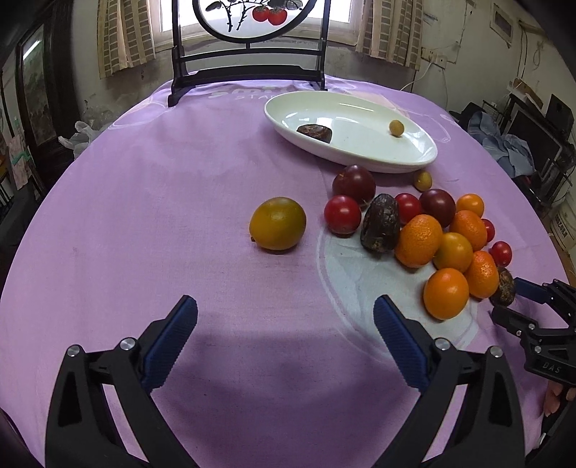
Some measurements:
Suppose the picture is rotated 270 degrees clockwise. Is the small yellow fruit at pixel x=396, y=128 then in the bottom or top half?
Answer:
Top.
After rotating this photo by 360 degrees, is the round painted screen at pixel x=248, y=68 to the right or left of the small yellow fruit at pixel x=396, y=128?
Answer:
Left.
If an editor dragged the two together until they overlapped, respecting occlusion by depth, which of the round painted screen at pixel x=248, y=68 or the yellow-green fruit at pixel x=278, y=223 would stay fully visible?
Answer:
The yellow-green fruit.
